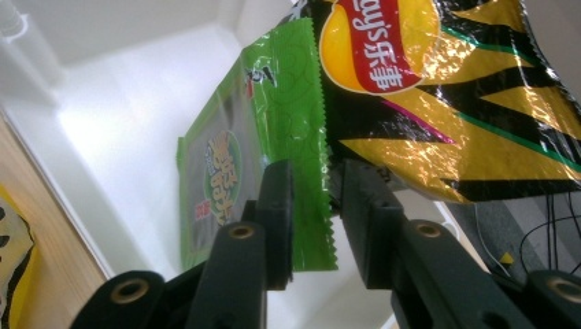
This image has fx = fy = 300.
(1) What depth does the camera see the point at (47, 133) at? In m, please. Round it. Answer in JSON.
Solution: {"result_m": 0.21}
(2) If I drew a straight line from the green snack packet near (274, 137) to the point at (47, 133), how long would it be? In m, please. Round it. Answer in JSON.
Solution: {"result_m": 0.18}
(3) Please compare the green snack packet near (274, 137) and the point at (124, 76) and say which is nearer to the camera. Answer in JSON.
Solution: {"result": "green snack packet near (274, 137)"}
